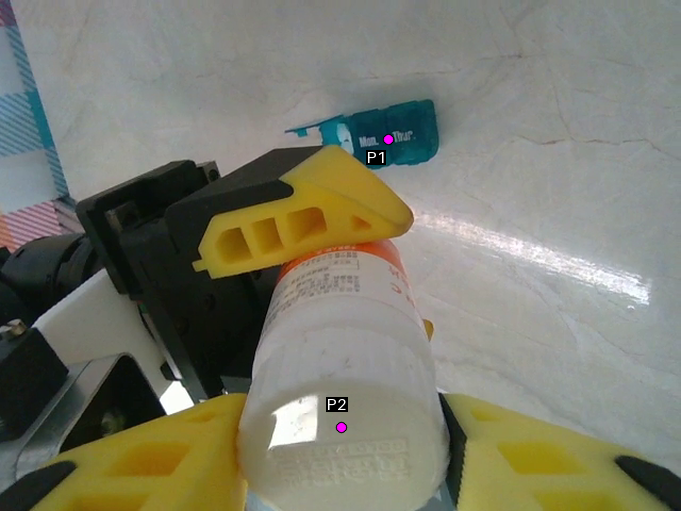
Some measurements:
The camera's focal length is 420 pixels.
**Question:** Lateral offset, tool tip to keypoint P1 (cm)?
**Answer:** 3.4 centimetres right

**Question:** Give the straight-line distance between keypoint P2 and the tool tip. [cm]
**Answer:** 2.1 centimetres

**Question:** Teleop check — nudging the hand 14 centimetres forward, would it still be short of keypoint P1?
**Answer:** yes

